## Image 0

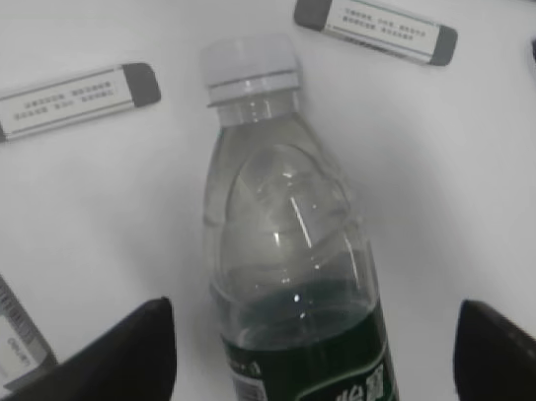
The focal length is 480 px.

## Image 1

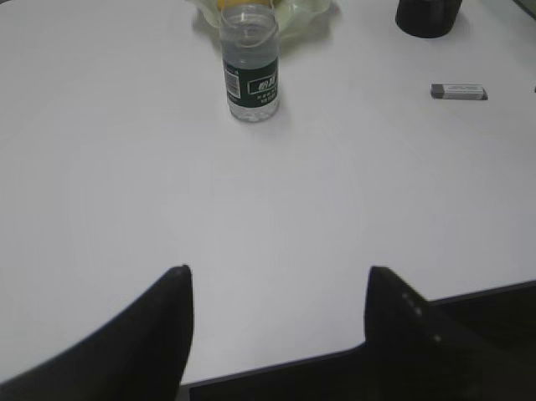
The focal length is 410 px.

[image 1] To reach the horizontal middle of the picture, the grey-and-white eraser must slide left.
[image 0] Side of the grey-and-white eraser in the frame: left.
